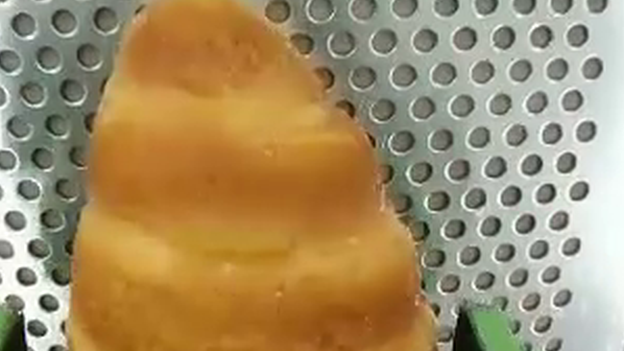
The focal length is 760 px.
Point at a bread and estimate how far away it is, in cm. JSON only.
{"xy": [247, 285], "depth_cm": 11.2}
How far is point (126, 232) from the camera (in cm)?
11.7
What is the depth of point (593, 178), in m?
0.153
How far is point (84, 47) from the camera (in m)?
0.145
